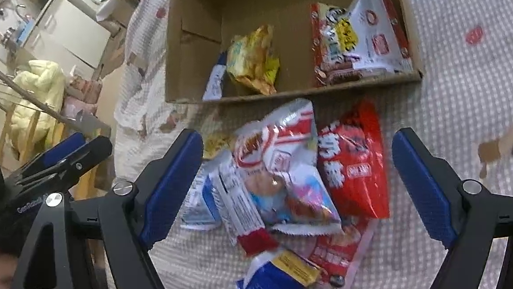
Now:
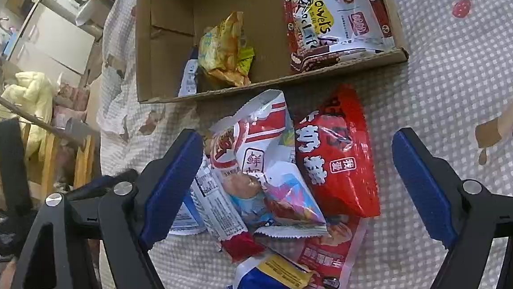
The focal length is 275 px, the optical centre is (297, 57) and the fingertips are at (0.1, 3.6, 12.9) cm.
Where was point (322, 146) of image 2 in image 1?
[341, 153]
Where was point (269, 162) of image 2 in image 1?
[293, 164]
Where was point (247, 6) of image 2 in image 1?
[276, 19]
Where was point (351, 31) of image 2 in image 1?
[373, 51]
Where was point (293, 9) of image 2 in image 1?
[320, 26]
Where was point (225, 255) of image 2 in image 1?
[238, 250]
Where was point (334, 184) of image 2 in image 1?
[350, 187]
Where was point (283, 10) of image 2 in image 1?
[311, 26]
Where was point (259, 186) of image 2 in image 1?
[283, 185]
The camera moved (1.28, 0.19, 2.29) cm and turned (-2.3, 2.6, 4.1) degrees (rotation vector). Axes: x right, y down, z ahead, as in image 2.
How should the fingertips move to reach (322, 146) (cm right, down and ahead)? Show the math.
Same point in image 1: (341, 153)
Lens distortion: too large to triangulate
Depth ≈ 18.6 cm
Right of the camera ≈ 1.8 cm
Down from the camera ≈ 6.2 cm
From the fingertips = (right, down, depth) − fingertips = (1.8, 6.2, 18.6) − (0.1, 3.6, 12.9) = (1.7, 2.6, 5.7) cm
Between the fingers? no
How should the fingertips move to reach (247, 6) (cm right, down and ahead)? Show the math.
Same point in image 1: (276, 19)
Lens distortion: small
With the camera's turn undone = (276, 19) rotated by (2.3, -2.6, -4.1) degrees = (260, 10)
Parallax in x = 260 − 247 = 13 px
Pixels from centre = 260 − 297 = -37 px
Depth = (focal length × move right − pixels from centre × move ahead) / parallax = (275 × 1.28 − (-37) × 2.29) / 13 = (352 − (-84.73)) / 13 = 436.73 / 13 = 33.6 cm
Right of the camera ≈ -6.2 cm
Down from the camera ≈ -6.4 cm
From the fingertips = (right, down, depth) − fingertips = (-6.2, -6.4, 33.6) − (0.1, 3.6, 12.9) = (-6.3, -10.0, 20.7) cm
Between the fingers? no
